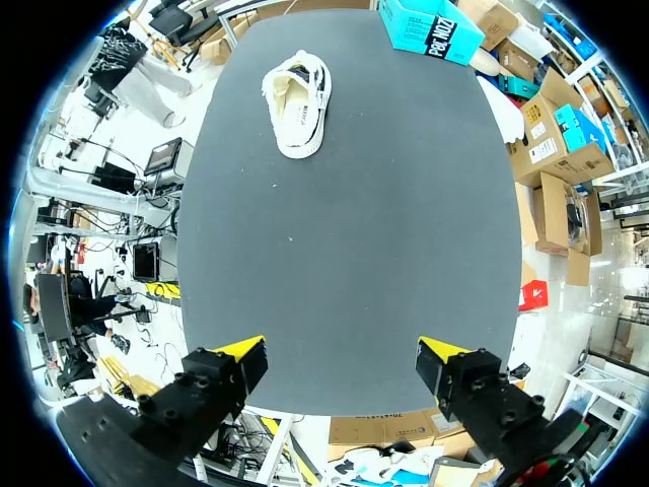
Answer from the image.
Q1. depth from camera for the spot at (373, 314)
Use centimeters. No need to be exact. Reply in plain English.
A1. Measured from the camera, the spot at (373, 314) is 32 centimeters away.

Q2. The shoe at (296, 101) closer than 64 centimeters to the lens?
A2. Yes

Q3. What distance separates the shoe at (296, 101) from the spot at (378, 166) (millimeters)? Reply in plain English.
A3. The straight-line distance between the shoe at (296, 101) and the spot at (378, 166) is 202 millimeters.

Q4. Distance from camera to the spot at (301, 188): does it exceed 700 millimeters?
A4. No

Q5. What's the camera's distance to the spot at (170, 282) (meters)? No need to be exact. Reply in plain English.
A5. The camera is separated from the spot at (170, 282) by 0.96 meters.

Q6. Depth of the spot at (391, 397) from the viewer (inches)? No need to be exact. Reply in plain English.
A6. From where the picture was taken, the spot at (391, 397) is about 13 inches away.

